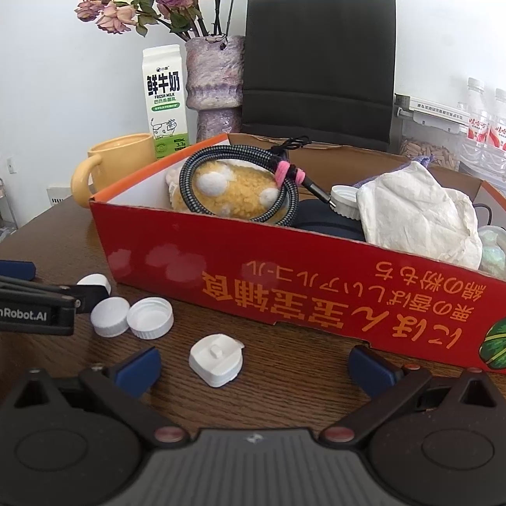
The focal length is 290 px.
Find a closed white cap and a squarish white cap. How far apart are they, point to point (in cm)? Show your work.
Closed white cap: pixel (109, 313), depth ≈ 17.1 cm
Squarish white cap: pixel (216, 359), depth ≈ 14.5 cm
Offset in the image plane ≈ 7.8 cm
Depth offset = 17.1 - 14.5 = 2.6 cm
Distance = sqrt(offset in the image plane^2 + depth offset^2) = sqrt(7.8^2 + 2.6^2) = 8.2 cm
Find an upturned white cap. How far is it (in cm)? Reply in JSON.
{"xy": [150, 317], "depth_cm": 16.9}
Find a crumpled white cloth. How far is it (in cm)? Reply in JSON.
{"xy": [415, 210], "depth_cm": 16.7}
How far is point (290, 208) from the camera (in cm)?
20.1
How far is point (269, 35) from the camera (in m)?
0.349
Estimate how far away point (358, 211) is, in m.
0.215
